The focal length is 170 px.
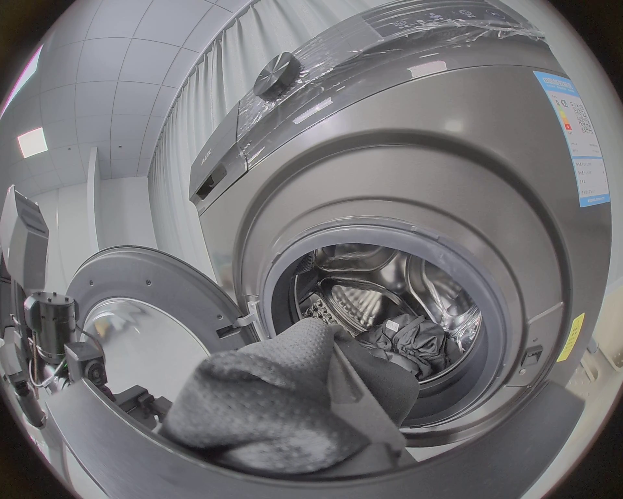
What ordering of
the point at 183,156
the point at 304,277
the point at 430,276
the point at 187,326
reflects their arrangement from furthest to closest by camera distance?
1. the point at 183,156
2. the point at 304,277
3. the point at 430,276
4. the point at 187,326

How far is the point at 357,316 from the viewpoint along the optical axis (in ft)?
1.630

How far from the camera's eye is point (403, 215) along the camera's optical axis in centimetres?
12.2

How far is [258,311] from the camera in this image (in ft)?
0.898

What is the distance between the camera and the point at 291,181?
0.552 feet

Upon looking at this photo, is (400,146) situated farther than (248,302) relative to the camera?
No

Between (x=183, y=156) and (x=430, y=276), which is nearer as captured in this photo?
(x=430, y=276)

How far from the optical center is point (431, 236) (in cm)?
10.9

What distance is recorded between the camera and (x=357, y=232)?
14.2 cm

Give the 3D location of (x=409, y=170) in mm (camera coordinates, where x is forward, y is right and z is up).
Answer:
(108, 73, 59)

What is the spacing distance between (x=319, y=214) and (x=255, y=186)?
91 mm

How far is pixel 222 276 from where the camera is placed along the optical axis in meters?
0.308

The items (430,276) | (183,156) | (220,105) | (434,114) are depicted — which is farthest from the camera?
(183,156)

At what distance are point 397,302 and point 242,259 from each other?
386 millimetres

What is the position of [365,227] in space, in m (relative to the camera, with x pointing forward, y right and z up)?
(0.137, 0.045, 0.018)

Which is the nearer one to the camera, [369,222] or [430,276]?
[369,222]

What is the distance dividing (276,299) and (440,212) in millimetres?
227

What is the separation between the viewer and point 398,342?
12.71 inches

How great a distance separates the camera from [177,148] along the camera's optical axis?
142.4 centimetres

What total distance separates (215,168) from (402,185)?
0.252 meters

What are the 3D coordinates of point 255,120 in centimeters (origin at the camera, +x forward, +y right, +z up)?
(15.6, -6.3, 14.5)

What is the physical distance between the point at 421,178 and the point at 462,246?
0.195 ft

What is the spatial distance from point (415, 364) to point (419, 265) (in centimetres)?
22.0
